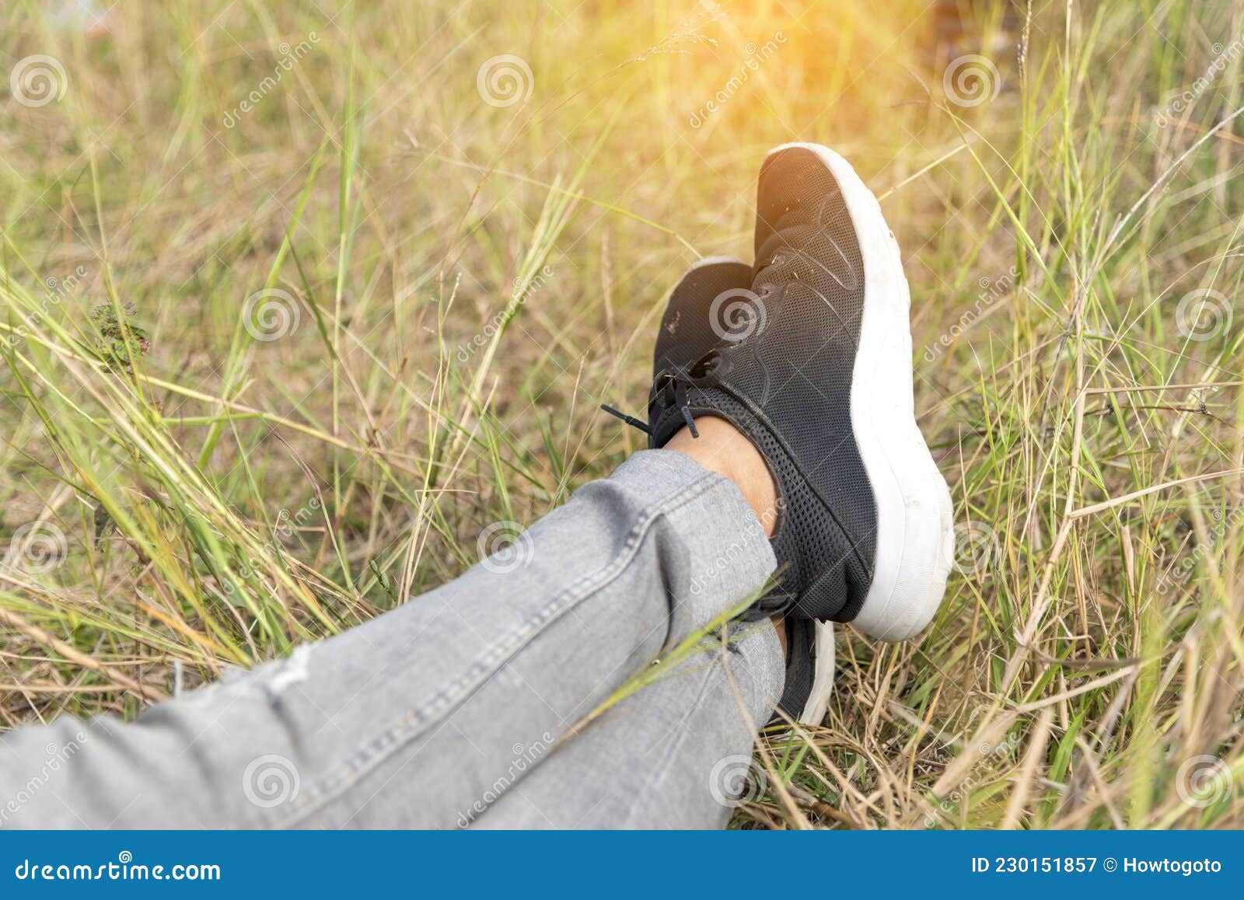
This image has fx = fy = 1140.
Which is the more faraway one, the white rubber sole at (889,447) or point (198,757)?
white rubber sole at (889,447)
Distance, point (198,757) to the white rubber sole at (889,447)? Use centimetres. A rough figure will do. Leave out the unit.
38
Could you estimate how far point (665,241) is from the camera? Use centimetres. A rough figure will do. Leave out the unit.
87
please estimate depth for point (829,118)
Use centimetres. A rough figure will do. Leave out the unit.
89
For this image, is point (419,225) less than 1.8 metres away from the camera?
yes
